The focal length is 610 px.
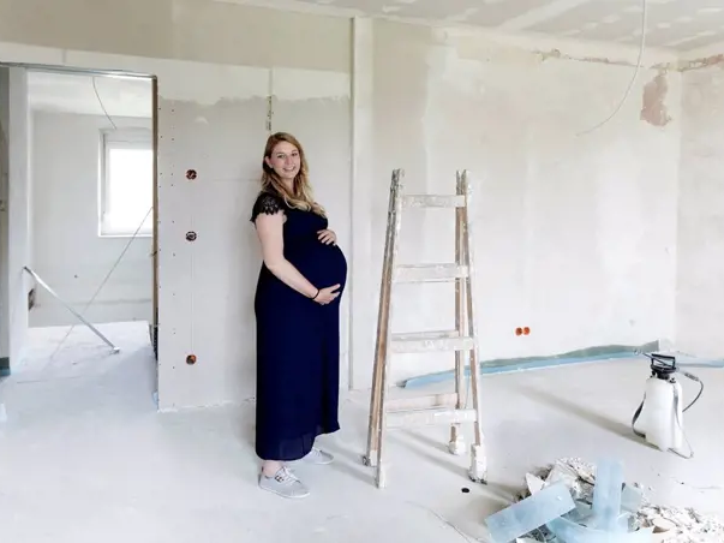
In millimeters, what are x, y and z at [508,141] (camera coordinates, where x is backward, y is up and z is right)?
(-4362, 920, 1033)

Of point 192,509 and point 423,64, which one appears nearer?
point 192,509

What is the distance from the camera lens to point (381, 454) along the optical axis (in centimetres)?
255

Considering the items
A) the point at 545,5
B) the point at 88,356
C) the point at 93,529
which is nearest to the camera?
the point at 93,529

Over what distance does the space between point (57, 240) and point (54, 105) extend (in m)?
1.72

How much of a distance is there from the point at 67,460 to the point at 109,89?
448cm

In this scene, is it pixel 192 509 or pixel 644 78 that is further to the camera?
pixel 644 78

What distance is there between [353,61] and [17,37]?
1857 millimetres

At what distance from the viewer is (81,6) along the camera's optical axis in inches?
125

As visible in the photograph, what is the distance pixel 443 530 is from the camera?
7.29 feet

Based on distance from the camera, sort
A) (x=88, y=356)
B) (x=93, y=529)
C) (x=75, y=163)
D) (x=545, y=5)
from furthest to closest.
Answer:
(x=75, y=163) → (x=88, y=356) → (x=545, y=5) → (x=93, y=529)

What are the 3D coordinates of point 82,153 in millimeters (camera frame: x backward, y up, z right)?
(-7761, 1519, -3592)

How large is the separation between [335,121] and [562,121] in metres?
1.80

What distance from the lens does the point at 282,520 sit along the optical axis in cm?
227

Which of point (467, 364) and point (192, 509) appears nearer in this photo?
point (192, 509)

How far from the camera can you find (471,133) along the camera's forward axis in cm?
424

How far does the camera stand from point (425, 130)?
4081 millimetres

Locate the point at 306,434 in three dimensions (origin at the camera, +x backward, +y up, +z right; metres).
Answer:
(-2.59, -0.69, -0.23)

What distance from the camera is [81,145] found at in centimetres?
774

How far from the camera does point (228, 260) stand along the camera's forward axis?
358 centimetres

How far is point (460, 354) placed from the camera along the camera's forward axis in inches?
111

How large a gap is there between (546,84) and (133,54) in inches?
111

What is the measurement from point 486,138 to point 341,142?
1107mm
